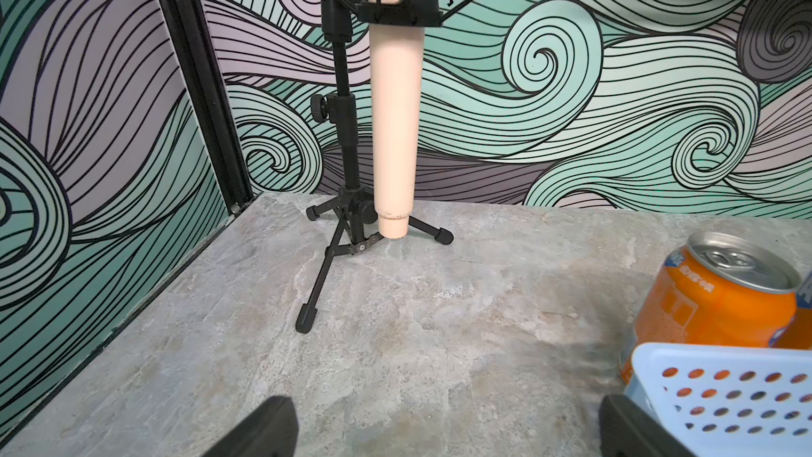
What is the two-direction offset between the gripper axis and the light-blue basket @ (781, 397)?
The gripper should go 19.7 cm to the right and 7.6 cm down.

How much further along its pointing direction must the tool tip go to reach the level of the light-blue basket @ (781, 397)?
6.1 cm ahead.

